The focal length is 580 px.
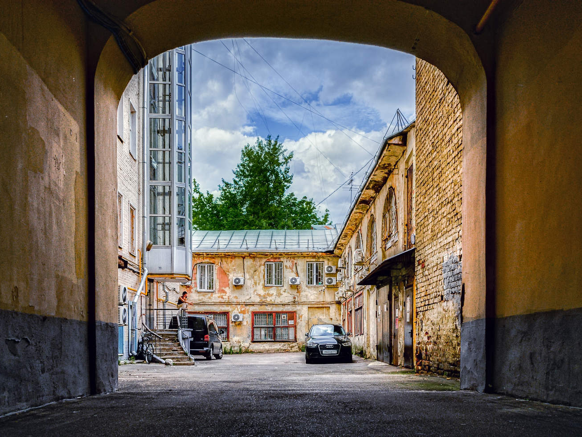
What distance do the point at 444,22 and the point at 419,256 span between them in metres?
6.70

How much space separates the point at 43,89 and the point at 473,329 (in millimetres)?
5558

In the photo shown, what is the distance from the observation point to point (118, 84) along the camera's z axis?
7.94m

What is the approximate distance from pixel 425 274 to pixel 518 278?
5969mm

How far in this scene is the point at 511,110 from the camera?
653 centimetres

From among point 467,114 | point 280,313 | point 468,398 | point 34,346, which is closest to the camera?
point 34,346

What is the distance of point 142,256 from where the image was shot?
19464mm

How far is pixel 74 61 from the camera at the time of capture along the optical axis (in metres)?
6.52

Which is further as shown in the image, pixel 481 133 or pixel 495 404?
pixel 481 133

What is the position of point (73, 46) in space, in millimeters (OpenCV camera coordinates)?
(-2440, -1926, 6494)

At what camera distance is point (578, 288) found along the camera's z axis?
4.90 m

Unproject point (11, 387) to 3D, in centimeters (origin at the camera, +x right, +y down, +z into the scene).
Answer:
(-231, 139, 476)

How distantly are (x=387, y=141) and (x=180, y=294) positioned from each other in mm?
20269

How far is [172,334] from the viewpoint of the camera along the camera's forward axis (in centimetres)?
2045

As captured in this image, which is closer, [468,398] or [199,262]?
[468,398]

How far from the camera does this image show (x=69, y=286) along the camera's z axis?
6.16 m

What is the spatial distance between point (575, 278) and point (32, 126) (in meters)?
5.01

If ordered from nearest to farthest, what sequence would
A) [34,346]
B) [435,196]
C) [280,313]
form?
[34,346]
[435,196]
[280,313]

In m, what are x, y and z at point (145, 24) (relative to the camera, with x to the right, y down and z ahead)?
(-1.76, -2.34, 6.99)

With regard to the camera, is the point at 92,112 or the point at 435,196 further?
the point at 435,196

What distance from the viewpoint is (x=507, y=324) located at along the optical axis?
6369 millimetres

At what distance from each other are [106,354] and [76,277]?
1.16m

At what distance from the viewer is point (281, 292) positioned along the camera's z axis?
115ft
